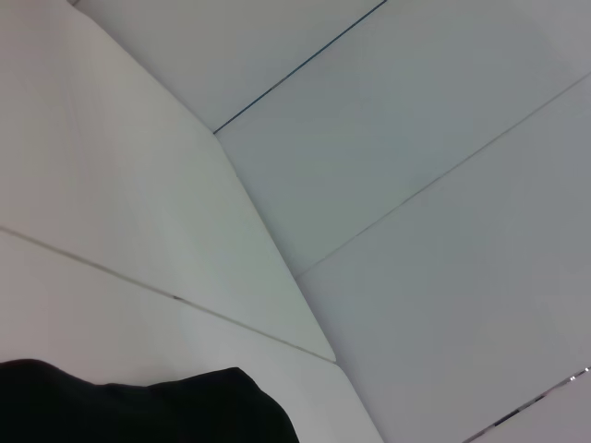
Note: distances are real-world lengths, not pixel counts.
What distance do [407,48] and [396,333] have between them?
0.512 metres

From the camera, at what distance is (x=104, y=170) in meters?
0.574

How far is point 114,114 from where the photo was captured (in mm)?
702

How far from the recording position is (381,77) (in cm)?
103.4

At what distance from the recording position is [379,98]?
1026 millimetres

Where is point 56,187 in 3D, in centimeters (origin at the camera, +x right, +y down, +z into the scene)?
(-19.2, -3.1, 46.9)

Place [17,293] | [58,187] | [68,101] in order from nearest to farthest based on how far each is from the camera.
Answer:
1. [17,293]
2. [58,187]
3. [68,101]

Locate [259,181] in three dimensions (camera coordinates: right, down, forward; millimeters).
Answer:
(-56, -84, 1084)

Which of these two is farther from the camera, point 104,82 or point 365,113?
point 365,113

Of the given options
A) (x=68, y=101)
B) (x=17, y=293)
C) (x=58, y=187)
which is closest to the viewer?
(x=17, y=293)

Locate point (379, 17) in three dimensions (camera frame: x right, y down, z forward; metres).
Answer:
(0.170, -0.389, 1.058)

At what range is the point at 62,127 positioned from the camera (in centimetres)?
54.8

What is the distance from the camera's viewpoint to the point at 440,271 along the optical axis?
0.902 meters

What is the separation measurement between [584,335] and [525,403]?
0.127 m

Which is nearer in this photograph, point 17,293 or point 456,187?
point 17,293

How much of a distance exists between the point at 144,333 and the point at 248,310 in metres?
0.259

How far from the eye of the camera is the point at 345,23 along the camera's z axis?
106.7cm

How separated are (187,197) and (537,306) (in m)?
0.530

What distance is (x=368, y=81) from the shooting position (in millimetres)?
1043

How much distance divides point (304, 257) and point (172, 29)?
44.7 cm

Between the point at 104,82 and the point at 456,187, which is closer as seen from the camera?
the point at 104,82

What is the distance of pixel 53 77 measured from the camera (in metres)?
0.605

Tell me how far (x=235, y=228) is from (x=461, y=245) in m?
0.359
